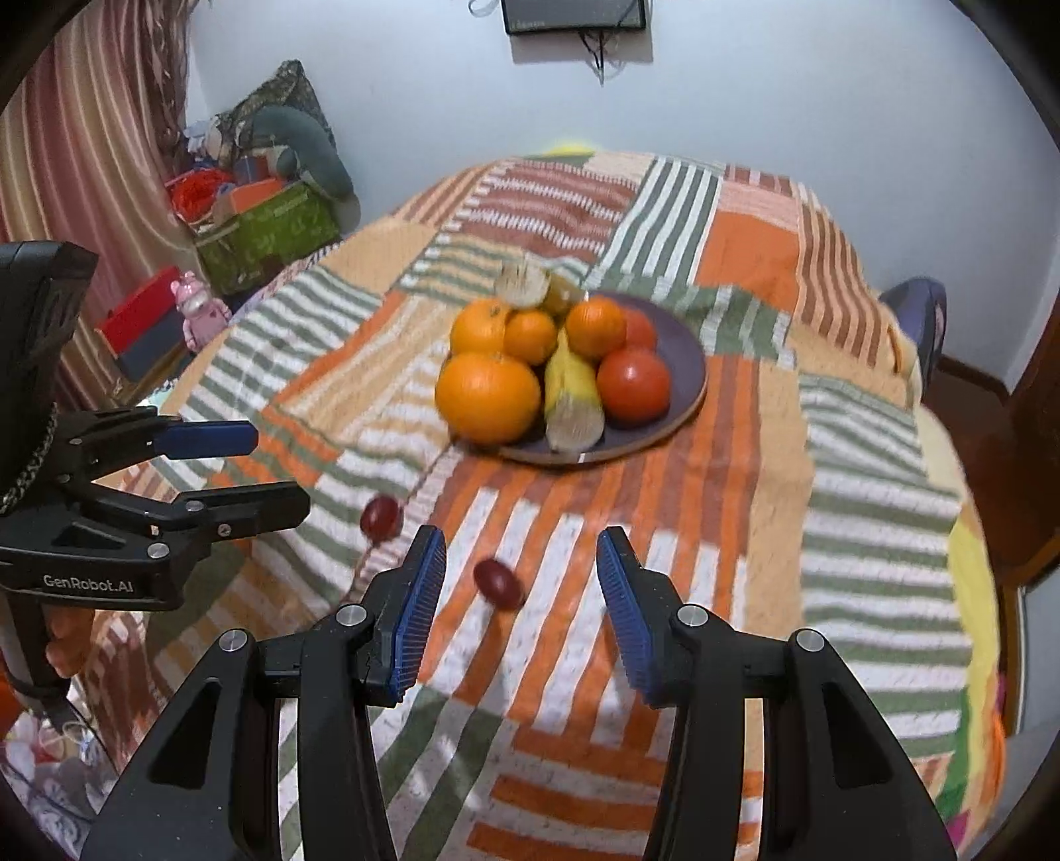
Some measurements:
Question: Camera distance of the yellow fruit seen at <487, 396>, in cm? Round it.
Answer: 23 cm

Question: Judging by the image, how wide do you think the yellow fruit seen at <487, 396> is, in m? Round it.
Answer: 0.06 m

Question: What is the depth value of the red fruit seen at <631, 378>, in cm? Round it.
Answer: 23 cm

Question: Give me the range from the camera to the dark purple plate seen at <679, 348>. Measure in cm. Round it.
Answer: 28 cm

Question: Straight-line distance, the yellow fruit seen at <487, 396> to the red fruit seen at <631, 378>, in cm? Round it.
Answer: 8 cm

